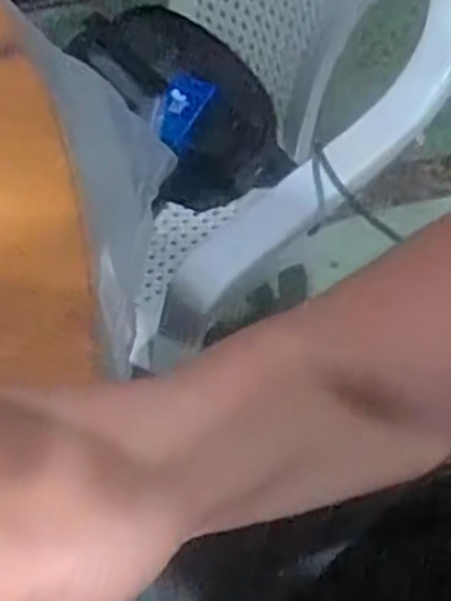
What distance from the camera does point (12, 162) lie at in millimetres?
452

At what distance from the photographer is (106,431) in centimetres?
20.7

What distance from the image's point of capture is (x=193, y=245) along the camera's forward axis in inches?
35.22

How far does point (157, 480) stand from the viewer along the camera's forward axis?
0.20 meters

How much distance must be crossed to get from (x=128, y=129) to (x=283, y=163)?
1.266ft

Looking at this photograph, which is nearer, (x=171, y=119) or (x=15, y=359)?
(x=15, y=359)

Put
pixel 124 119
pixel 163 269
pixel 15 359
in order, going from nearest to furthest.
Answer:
pixel 15 359 → pixel 124 119 → pixel 163 269

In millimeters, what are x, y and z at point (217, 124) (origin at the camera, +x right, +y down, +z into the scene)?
(-12, -199, 922)

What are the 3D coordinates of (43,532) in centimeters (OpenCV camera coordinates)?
(-4.3, 5.5, 18.0)

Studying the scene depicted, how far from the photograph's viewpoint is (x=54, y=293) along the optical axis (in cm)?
40.9

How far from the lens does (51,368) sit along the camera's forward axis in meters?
0.39

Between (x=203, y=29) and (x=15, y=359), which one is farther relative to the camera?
(x=203, y=29)

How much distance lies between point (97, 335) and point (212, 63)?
0.63 meters

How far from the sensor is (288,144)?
0.99 m

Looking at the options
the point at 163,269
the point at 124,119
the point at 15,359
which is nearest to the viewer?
the point at 15,359

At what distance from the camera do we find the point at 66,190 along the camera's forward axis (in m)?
0.44

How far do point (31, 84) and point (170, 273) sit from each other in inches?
15.84

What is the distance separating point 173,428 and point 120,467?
0.081ft

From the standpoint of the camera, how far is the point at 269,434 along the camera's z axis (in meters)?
0.24

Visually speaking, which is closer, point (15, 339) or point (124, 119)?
point (15, 339)

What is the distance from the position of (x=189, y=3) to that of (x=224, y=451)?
77.9cm

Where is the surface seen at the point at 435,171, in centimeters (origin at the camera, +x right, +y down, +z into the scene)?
(36.2, -22.3, 145.8)

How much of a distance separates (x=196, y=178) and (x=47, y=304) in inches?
22.11
